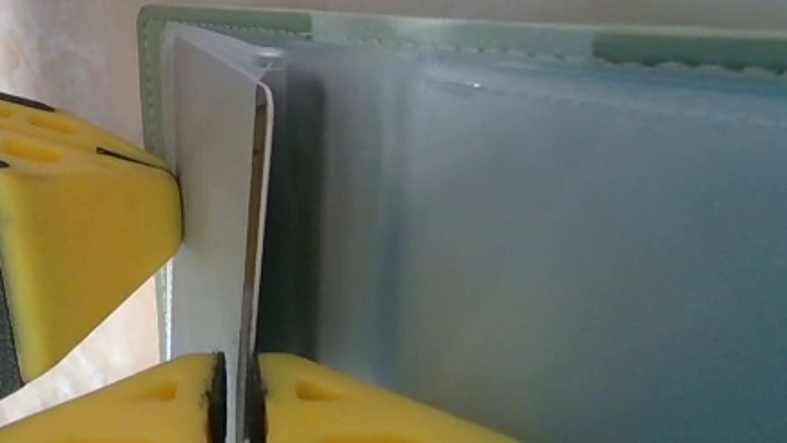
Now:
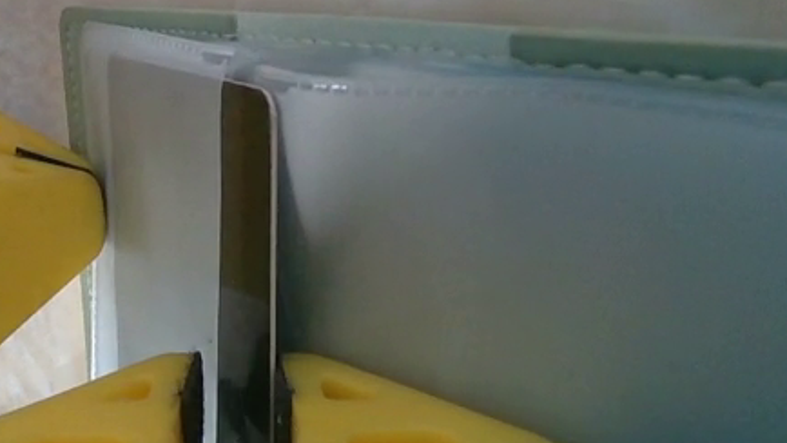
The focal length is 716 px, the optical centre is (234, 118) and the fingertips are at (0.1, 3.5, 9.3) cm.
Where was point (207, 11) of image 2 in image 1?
[287, 10]
